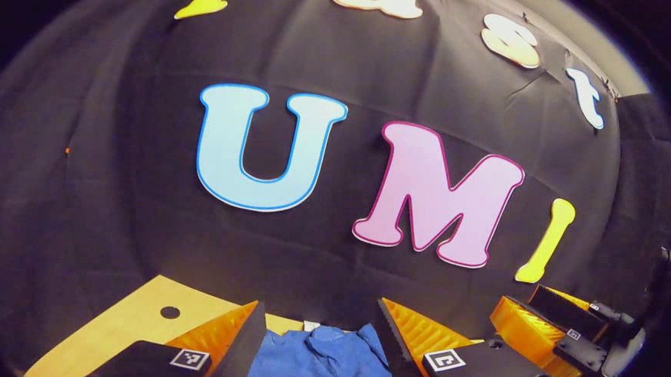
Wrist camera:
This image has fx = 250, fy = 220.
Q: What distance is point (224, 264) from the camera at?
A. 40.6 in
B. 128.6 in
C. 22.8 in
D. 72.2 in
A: C. 22.8 in
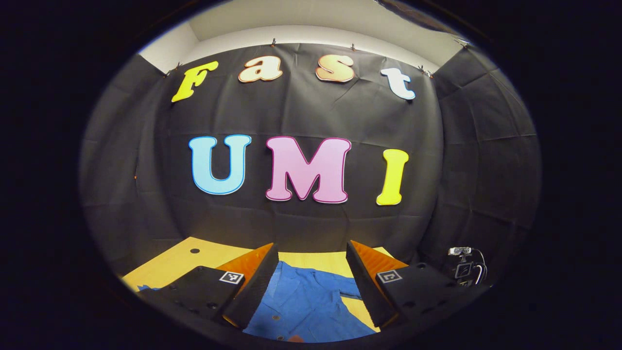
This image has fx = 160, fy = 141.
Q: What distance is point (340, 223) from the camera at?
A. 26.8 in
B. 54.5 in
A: A. 26.8 in
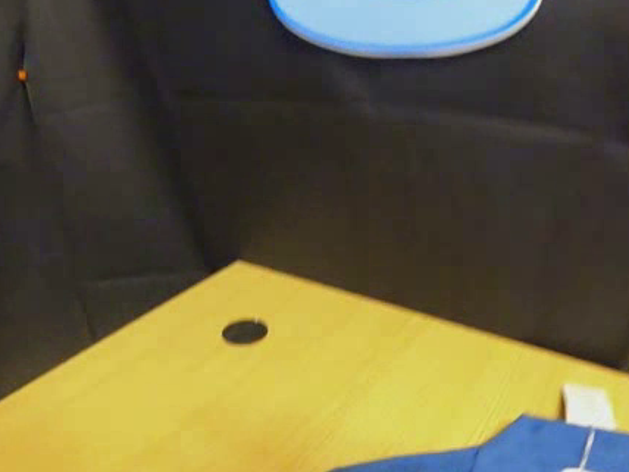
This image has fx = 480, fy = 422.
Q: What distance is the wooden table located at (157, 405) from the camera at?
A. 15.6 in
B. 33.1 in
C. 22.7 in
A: A. 15.6 in
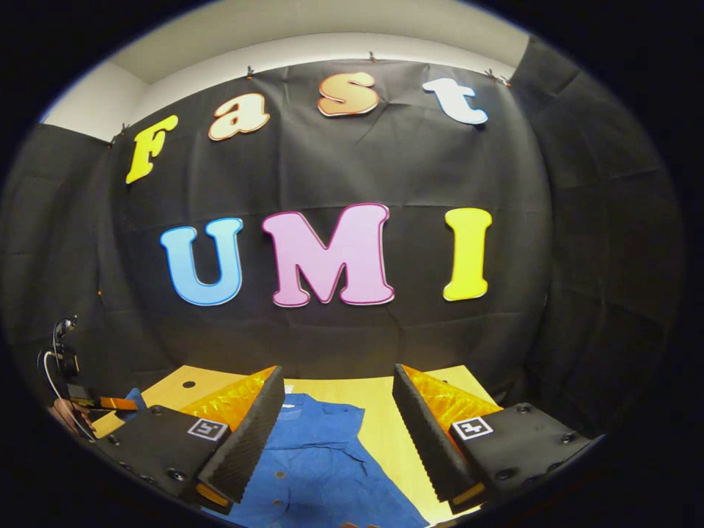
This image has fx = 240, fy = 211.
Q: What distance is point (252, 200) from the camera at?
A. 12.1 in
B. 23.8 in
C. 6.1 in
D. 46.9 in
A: B. 23.8 in
